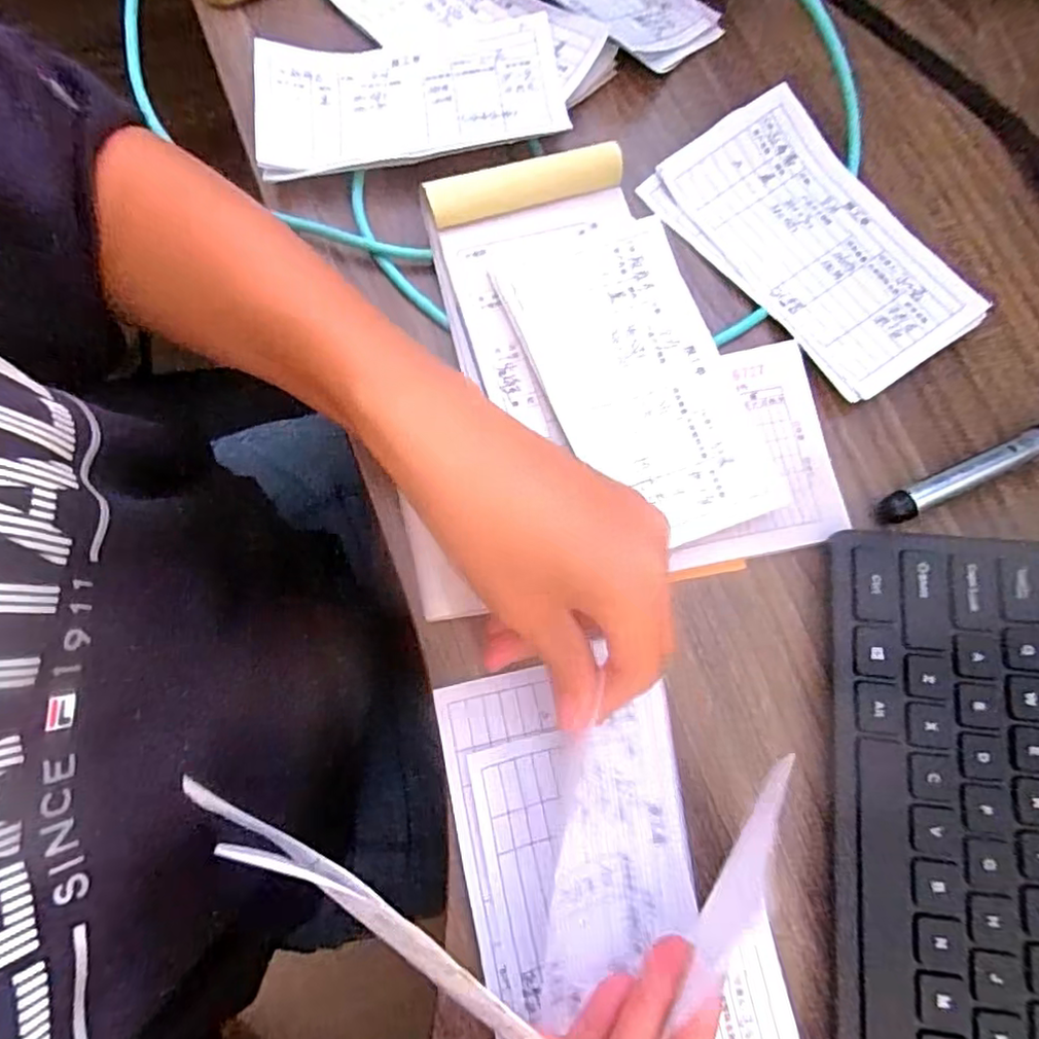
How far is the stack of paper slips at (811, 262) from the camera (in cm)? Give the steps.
Opposite edges: (702, 133), (919, 366)
Actual size: about 15.3 cm
Size in the image = sqrt((919 - 702)^2 + (366 - 133)^2) = 318 px
Focal length: about 630 px
Distance from the camera = focal length * actual size / size in the image = 630 * 15.3 / 318 = 30.3 cm
